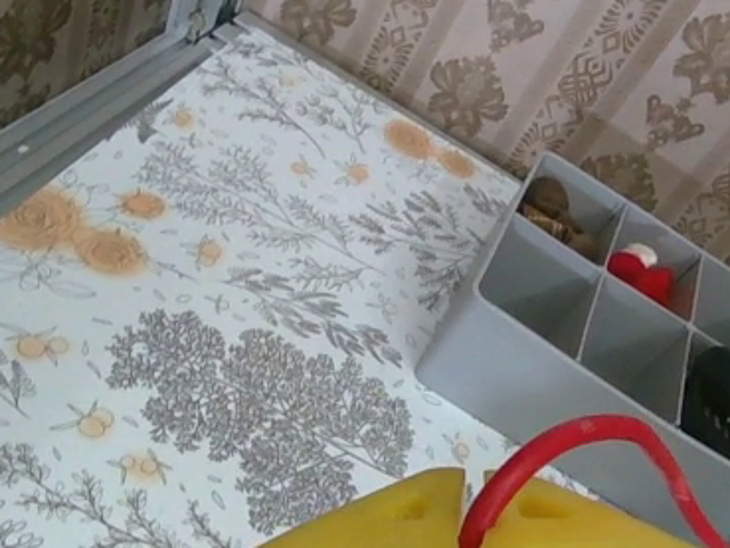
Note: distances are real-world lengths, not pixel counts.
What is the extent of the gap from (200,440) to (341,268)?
0.14 metres

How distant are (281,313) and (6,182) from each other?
162 millimetres

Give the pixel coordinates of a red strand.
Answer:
[586, 434]

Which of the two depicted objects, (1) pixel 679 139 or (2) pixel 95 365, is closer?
(2) pixel 95 365

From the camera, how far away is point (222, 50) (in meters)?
0.56

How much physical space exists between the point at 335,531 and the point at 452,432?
35.1 centimetres

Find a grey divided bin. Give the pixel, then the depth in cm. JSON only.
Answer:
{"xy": [608, 337], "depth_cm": 44.4}

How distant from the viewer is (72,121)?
490 millimetres

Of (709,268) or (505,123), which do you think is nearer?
(709,268)

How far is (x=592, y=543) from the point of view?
72 millimetres

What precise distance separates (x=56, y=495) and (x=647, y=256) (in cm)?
33.0

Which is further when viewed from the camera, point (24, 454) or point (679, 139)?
point (679, 139)

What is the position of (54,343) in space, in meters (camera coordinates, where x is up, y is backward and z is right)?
(-0.031, -0.374, -0.141)

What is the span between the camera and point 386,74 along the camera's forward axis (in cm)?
62.3

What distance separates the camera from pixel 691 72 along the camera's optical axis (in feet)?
1.71

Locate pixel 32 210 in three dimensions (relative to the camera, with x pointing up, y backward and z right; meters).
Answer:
(0.033, -0.415, -0.169)

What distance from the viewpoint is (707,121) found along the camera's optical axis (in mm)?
537

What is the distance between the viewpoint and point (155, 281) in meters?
0.41

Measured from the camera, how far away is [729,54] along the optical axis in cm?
50.4
